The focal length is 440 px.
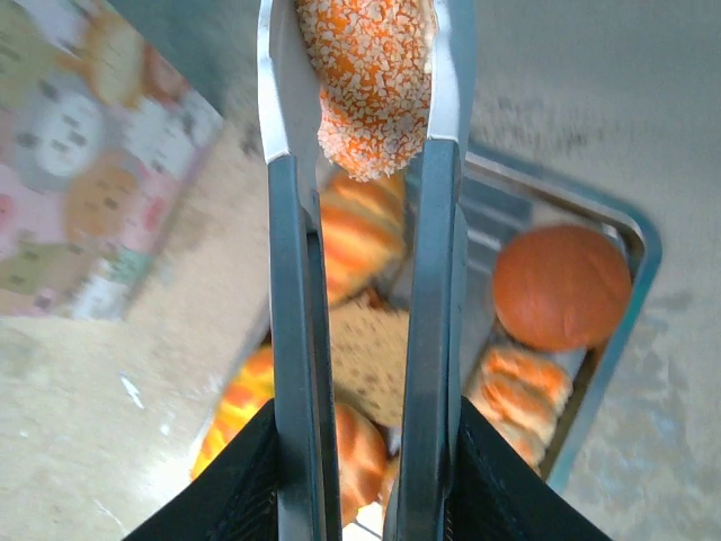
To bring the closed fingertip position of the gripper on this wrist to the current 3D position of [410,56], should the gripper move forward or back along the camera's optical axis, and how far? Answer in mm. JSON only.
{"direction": "forward", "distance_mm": 31}

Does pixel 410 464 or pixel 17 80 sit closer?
pixel 410 464

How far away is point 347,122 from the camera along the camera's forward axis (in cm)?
14.3

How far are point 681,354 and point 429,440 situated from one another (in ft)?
1.087

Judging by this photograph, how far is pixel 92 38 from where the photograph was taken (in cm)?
25.7

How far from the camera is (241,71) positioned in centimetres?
41.4

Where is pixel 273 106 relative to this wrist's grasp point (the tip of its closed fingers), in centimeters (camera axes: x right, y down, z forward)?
(-2.3, -7.2, 1.1)

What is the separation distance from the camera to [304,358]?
0.084 meters

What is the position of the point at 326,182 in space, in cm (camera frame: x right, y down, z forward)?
(-3.0, -7.4, 38.1)

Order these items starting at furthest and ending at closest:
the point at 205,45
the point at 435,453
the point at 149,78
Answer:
the point at 205,45
the point at 149,78
the point at 435,453

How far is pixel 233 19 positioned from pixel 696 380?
0.500 metres

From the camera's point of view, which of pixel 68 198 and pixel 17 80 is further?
pixel 68 198

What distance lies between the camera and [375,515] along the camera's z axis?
334 mm

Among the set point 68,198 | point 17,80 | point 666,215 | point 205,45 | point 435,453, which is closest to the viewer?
point 435,453

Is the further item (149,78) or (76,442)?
(76,442)

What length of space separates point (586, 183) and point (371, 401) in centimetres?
23.9

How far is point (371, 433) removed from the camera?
31.3cm

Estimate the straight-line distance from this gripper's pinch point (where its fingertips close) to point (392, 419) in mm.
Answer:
237

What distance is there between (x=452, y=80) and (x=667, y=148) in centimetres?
33.4

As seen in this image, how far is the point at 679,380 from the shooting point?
316 millimetres

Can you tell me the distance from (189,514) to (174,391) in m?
0.358

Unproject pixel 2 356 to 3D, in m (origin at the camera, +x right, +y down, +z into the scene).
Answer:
(-0.334, 0.083, 0.408)

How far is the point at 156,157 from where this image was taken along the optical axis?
13.22 inches

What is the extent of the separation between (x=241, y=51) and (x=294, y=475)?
43.0cm

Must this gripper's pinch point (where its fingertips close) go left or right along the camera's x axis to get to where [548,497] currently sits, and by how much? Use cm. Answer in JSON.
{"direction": "right", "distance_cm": 2.3}

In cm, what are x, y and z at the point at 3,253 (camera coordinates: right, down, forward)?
(-20.5, -0.9, 25.1)

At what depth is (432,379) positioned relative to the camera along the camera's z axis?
3.02 inches
